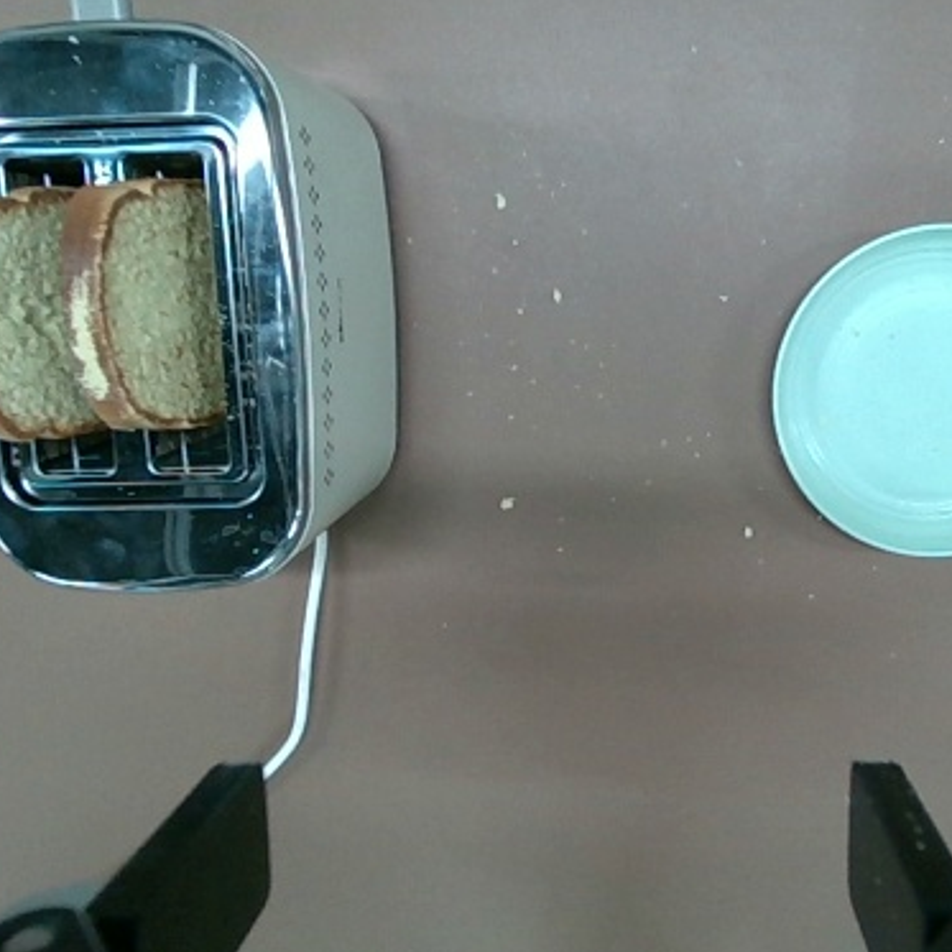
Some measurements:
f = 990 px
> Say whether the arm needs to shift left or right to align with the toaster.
Left
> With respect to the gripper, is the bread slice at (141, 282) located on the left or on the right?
Left
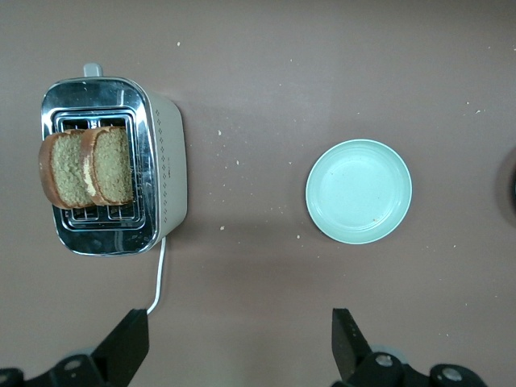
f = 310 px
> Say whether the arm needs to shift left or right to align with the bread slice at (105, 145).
Left
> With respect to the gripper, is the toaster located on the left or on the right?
Left
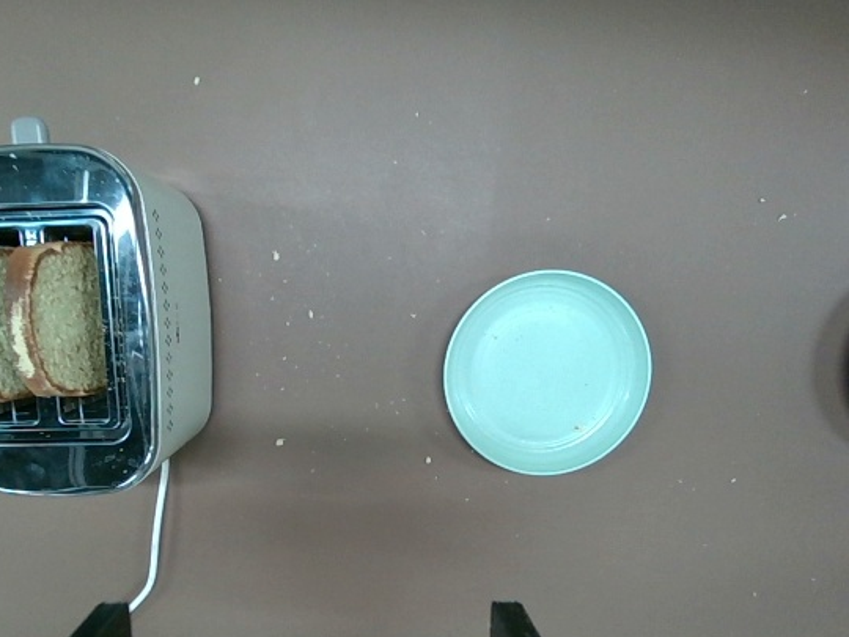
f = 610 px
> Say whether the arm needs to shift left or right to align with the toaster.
Left
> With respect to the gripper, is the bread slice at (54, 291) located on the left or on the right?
Left
